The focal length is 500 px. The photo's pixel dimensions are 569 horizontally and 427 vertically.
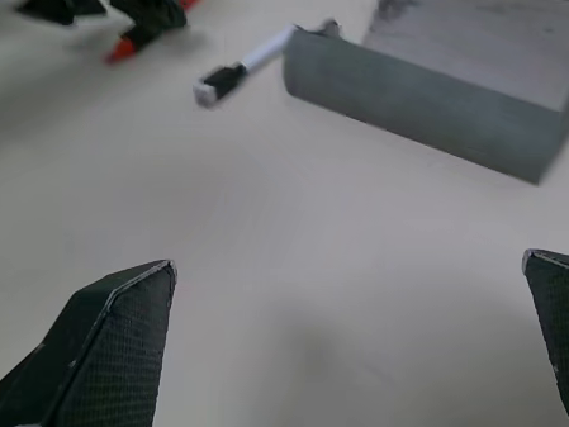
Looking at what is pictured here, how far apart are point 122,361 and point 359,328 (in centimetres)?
11.3

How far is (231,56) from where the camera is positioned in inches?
13.84

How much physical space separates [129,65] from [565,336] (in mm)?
331

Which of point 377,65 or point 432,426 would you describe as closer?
point 432,426

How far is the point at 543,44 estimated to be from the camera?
282mm

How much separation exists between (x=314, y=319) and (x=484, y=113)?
5.21 inches

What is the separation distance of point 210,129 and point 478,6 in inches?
6.82

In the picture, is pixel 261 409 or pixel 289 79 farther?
pixel 289 79

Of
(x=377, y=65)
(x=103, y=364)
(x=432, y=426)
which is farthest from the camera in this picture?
(x=377, y=65)

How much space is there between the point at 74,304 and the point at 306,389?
10.1cm

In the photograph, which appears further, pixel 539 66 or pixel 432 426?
pixel 539 66

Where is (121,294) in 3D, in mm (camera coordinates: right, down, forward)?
(-25, 12, 75)

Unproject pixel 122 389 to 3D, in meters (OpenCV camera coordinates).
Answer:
(-0.024, 0.026, 0.072)

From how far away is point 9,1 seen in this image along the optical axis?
29.6cm

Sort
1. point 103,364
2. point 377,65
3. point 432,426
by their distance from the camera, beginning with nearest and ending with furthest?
point 103,364
point 432,426
point 377,65

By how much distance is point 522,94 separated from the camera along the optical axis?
28.3 cm

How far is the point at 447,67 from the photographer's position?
12.25 inches

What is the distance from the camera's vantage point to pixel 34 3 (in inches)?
12.29

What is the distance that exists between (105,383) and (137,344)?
0.01 m

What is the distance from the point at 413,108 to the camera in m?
0.26

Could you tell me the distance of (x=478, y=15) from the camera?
0.30 m

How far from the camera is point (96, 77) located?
33.8 centimetres

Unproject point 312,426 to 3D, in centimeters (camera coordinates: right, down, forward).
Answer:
(0.8, 6.4, 14.7)
